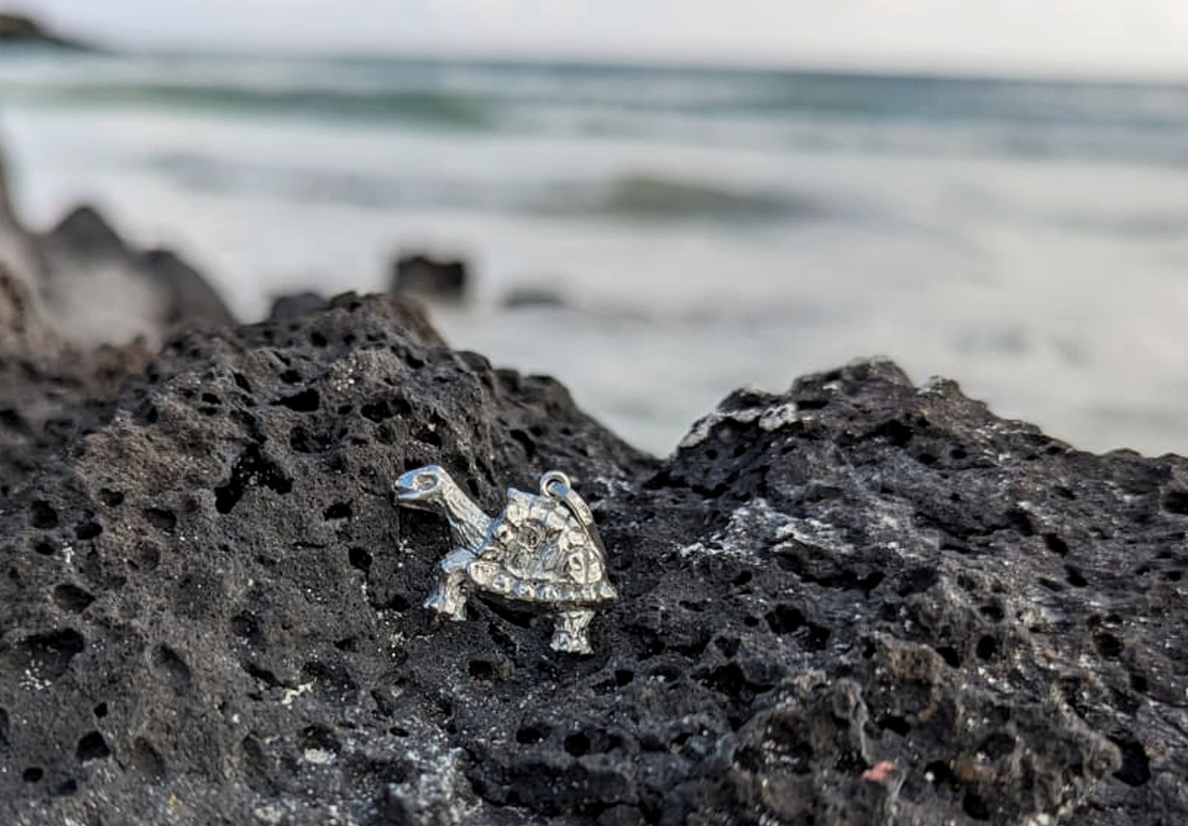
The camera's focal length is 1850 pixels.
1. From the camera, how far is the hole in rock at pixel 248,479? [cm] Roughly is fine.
18 cm
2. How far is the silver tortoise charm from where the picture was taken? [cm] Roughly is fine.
17 cm
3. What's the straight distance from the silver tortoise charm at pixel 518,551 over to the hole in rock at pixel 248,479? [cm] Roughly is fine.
3 cm
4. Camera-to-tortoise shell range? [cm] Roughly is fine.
17 cm
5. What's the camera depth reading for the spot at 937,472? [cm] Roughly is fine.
18 cm
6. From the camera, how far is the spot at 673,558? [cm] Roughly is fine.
18 cm
